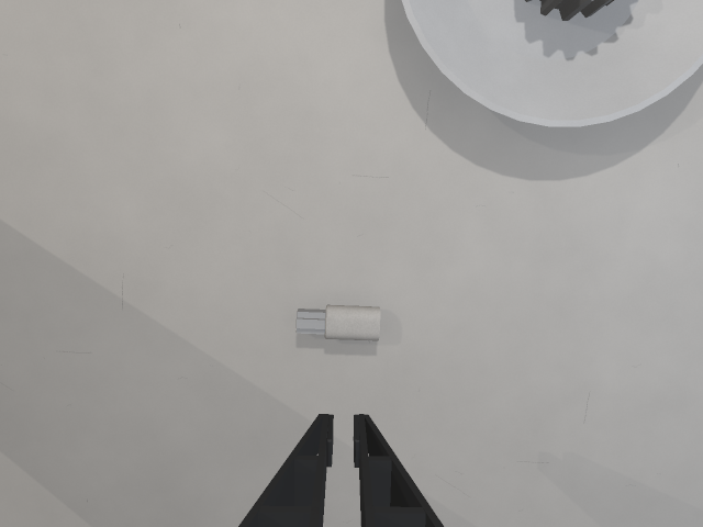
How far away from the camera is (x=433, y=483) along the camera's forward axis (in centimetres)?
25.2

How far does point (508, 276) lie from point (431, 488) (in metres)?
0.130

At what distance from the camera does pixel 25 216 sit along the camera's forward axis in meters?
0.228

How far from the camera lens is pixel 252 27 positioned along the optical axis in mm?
216

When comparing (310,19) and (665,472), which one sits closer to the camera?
(310,19)

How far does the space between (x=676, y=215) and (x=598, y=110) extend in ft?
0.260

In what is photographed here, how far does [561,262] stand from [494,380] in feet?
0.242

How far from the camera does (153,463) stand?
0.248 meters

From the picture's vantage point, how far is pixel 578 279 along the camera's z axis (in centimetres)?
23.6

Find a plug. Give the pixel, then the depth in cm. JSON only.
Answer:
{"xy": [341, 322], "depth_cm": 22.5}

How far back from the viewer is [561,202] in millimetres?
230

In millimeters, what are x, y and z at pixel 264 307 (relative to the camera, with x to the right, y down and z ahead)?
(-47, 24, 236)

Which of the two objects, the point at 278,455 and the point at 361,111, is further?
the point at 278,455

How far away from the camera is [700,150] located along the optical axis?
0.228m

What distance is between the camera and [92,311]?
235 mm

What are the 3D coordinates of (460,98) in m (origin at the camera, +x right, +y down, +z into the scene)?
(0.055, -0.084, 0.222)

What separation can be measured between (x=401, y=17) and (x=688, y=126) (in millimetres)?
158
